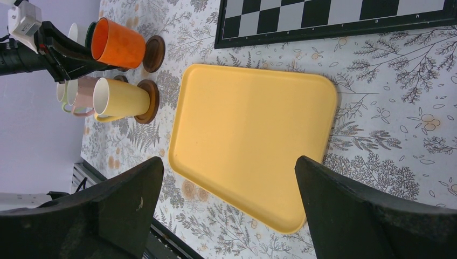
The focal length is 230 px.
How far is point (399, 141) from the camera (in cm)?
25.3
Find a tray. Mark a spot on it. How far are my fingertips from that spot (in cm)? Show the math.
Where the fingertips would meet: at (229, 160), depth ≈ 14.9 cm
Tray: at (253, 108), depth ≈ 37.4 cm
Forward = object depth - fingertip depth = 37.4 - 14.9 = 22.5 cm
Right of the fingertips ≈ 3.7 cm
Down from the fingertips ≈ -5.7 cm
Straight-line distance = √(forward² + right² + down²) = √(22.5² + 3.7² + (-5.7)²) = 23.5 cm
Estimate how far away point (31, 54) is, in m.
0.432
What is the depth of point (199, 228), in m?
0.446
